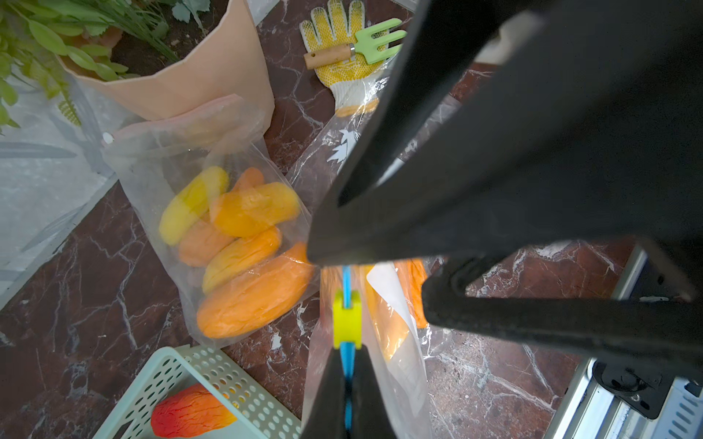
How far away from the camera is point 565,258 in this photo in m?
0.347

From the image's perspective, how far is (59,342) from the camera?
0.359 meters

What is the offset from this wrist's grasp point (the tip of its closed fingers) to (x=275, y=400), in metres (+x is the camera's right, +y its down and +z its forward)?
(-0.096, 0.170, 0.223)

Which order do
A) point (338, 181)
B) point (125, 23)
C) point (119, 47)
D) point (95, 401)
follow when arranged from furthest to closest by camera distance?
point (95, 401)
point (119, 47)
point (125, 23)
point (338, 181)

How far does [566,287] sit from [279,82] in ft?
1.766

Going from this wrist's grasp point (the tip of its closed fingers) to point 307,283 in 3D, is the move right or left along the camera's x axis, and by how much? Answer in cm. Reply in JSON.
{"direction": "left", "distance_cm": 5.5}

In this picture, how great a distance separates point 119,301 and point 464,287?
19.16 inches

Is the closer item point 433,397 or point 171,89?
point 171,89

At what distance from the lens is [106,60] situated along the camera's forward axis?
0.255 meters

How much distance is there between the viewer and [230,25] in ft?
0.810

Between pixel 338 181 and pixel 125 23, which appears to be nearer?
pixel 338 181

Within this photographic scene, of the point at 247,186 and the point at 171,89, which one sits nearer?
the point at 171,89

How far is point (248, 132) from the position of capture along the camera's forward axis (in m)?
0.328

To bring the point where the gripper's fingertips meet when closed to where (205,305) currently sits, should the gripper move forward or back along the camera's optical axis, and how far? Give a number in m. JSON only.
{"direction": "forward", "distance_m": 0.204}

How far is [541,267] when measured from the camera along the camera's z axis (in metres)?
0.347

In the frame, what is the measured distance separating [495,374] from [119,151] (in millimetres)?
581

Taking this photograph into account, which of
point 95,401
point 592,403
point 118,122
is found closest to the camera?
point 592,403

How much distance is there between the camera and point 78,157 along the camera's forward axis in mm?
384

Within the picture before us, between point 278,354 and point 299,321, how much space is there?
4.9cm

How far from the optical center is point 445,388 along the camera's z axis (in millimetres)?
320

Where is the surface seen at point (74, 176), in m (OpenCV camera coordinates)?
(-0.440, -0.064, 0.393)

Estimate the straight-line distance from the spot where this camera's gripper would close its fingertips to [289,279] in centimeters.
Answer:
22.3

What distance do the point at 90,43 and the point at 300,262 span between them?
294 mm

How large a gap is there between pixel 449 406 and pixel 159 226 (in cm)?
43.2

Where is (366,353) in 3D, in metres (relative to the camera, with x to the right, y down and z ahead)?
(0.006, 0.045, 0.087)

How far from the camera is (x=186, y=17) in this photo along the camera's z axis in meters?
0.299

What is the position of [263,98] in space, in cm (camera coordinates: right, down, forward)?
(-12.7, -16.6, 36.3)
